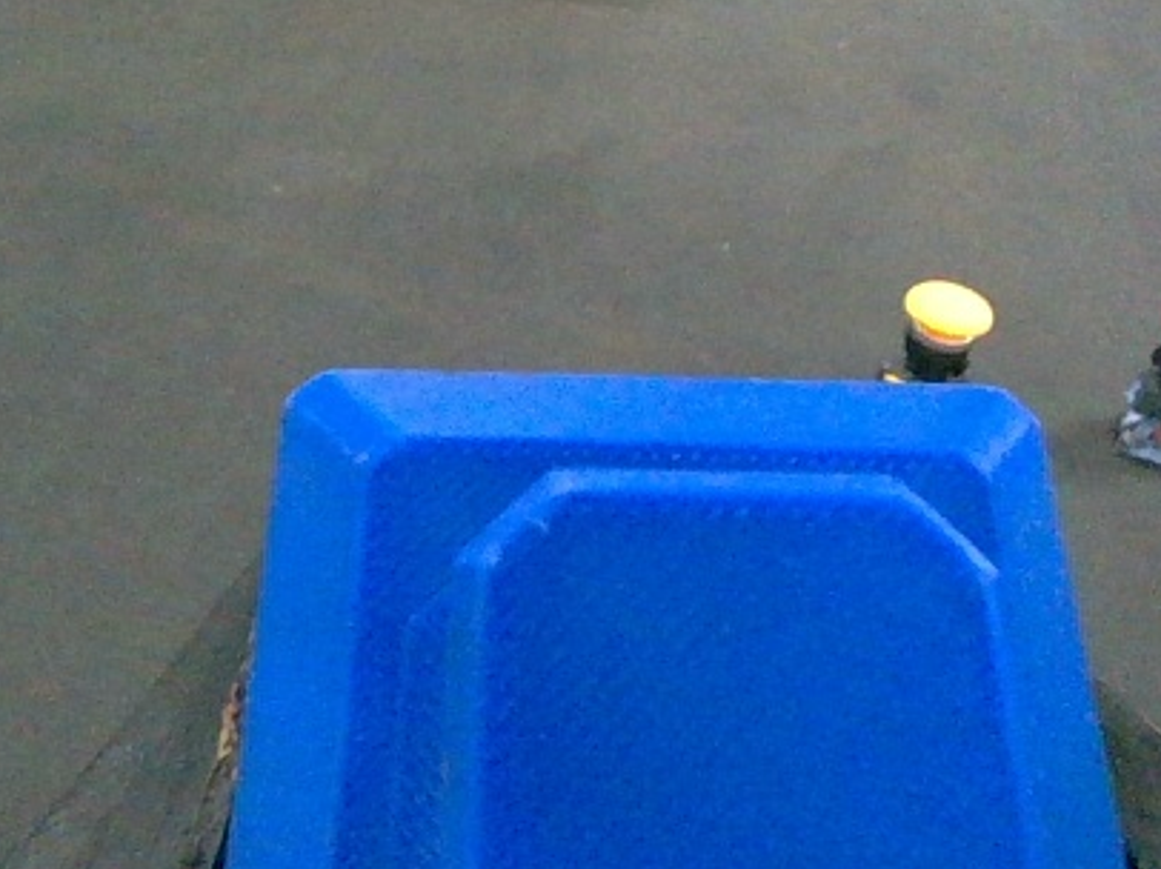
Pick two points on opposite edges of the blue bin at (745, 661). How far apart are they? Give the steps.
Actual span ≈ 4.8 cm
Edges: (255, 661), (1082, 661)
Span in the image = 1082 - 255 = 827 px
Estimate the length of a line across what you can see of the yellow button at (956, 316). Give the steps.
Actual span ≈ 3.9 cm
Edges: (904, 296), (987, 329)
Span in the image = √((987 - 904)² + (329 - 296)²) = 89 px
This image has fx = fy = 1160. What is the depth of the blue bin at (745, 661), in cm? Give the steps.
Depth = focal length · actual span / span in the image = 1160 · 4.8 / 827 = 6.7 cm
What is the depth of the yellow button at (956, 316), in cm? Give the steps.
Depth = focal length · actual span / span in the image = 1160 · 3.9 / 89 = 50.8 cm
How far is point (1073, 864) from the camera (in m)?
0.06
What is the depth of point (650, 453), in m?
0.07
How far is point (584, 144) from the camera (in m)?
0.83
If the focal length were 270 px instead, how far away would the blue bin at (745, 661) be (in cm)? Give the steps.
Depth = focal length · actual span / span in the image = 270 · 4.8 / 827 = 1.6 cm
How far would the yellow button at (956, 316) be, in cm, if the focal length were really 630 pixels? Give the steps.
Depth = focal length · actual span / span in the image = 630 · 3.9 / 89 = 27.6 cm
